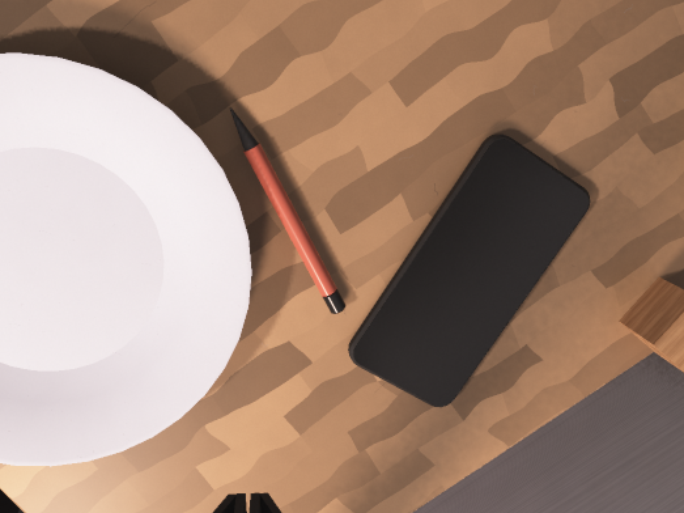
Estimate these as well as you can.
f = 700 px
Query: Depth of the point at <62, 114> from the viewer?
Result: About 34.3 cm
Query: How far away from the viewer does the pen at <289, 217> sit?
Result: About 38.0 cm
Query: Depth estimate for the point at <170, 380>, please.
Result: About 38.7 cm
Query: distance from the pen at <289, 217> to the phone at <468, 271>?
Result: About 11.0 cm
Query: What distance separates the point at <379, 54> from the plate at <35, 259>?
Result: About 21.4 cm
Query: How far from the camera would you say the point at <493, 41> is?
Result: About 38.2 cm
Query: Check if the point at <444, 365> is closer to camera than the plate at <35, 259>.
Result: No
